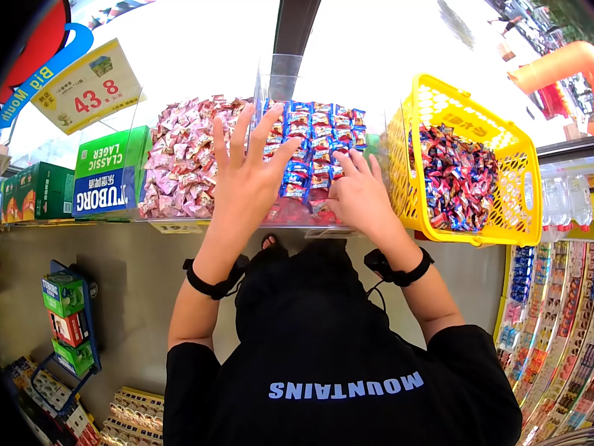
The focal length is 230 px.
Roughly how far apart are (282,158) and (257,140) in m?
0.04

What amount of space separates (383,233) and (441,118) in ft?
1.16

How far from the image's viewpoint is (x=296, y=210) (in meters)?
0.48

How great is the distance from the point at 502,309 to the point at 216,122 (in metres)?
3.34

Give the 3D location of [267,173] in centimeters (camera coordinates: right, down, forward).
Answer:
(-3.5, -5.9, 26.5)

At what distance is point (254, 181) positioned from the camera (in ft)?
0.86

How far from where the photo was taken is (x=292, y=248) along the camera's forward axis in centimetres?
154.2

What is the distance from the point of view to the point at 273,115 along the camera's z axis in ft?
0.79

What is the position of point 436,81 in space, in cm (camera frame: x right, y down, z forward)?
(24.8, -26.8, 30.0)

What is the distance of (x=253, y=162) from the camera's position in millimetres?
255

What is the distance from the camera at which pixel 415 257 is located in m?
0.31

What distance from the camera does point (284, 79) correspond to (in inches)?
17.20

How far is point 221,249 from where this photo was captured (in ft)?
0.90

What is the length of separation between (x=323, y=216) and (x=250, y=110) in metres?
0.29

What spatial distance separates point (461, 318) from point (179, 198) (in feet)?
1.84

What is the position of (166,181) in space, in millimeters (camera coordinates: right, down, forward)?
(-258, -82, 392)

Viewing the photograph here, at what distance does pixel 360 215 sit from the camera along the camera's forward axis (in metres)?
0.31
